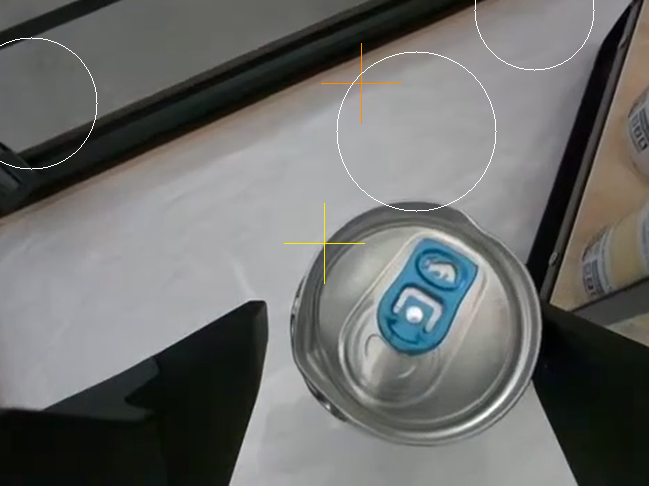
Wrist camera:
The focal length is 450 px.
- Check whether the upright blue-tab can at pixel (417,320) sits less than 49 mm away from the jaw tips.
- yes
